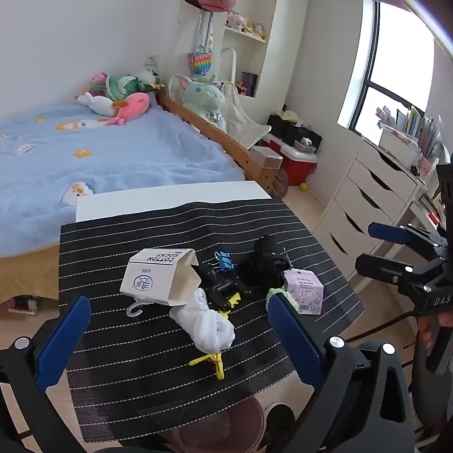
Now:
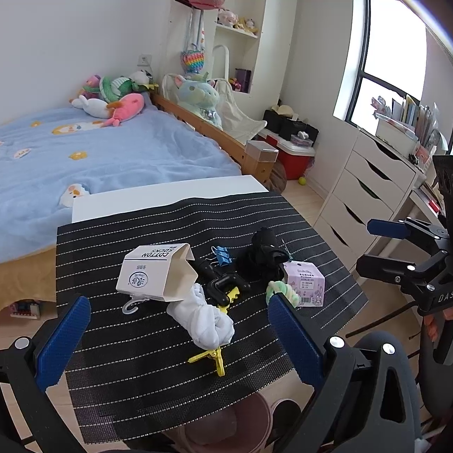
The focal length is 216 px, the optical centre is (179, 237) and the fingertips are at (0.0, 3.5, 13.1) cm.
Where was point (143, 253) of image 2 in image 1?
[148, 256]
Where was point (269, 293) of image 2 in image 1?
[269, 300]
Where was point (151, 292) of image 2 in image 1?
[155, 296]
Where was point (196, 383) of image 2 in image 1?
[195, 385]
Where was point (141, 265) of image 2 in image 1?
[146, 268]
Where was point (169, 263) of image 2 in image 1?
[175, 269]
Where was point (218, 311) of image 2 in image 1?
[220, 316]
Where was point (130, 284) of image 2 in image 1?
[134, 287]
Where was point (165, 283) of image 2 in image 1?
[170, 288]
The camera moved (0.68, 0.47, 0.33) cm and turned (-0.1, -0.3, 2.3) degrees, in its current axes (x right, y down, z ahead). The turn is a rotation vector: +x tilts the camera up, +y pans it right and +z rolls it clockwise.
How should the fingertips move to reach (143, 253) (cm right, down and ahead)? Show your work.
In image 1: (148, 256)
Lens distortion: small
With the camera's turn undone = (148, 256) rotated by (0.1, 0.3, -2.3) degrees = (150, 257)
Disparity in x = 150 − 143 = 7 px, too small to triangulate
Estimated depth ≈ 21.7 cm
Right of the camera = (x − centre x) × depth / focal length = (143 − 179) × 21.7 / 216 = -3.6 cm
Down from the camera = (y − centre y) × depth / focal length = (253 − 237) × 21.7 / 216 = 1.6 cm
From the fingertips = (right, down, depth) − fingertips = (-3.6, 1.6, 21.7) − (0.0, 3.5, 13.1) = (-3.6, -1.9, 8.6) cm
Would closing now pinch that exact spot? no
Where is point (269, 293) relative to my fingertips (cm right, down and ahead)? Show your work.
In image 1: (269, 300)
Lens distortion: too large to triangulate
Estimated depth ≈ 23.6 cm
Right of the camera ≈ 10.7 cm
Down from the camera ≈ 6.7 cm
From the fingertips = (right, down, depth) − fingertips = (10.7, 6.7, 23.6) − (0.0, 3.5, 13.1) = (10.7, 3.2, 10.5) cm
Would closing now pinch that exact spot? no
